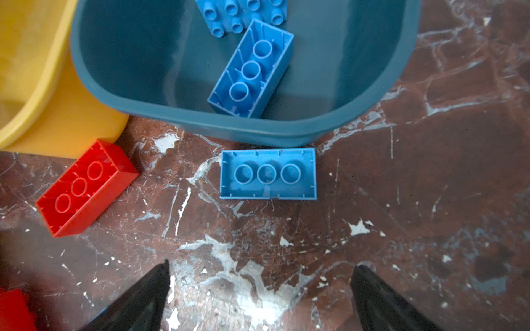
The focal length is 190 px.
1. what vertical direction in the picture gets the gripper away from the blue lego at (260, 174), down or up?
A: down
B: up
A
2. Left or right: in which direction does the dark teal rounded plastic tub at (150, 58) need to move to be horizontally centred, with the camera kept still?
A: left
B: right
B
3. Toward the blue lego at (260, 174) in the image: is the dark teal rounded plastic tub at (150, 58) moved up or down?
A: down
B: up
A
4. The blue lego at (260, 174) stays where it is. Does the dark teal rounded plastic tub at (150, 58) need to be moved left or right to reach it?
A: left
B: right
B
